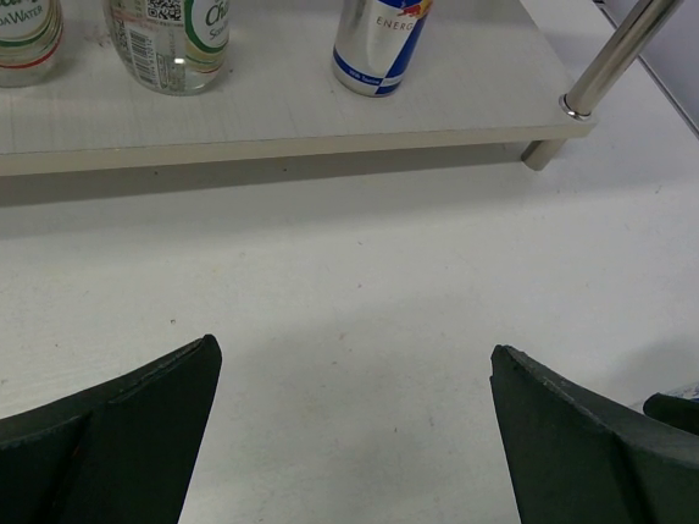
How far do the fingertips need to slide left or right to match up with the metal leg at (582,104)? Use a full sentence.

The lateral move that lines the hand up with the metal leg at (582,104) is 172 millimeters to the right.

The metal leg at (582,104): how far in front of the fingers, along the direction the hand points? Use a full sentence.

Along where the gripper points, the separation between its tips and the metal leg at (582,104) is 285 millimeters.

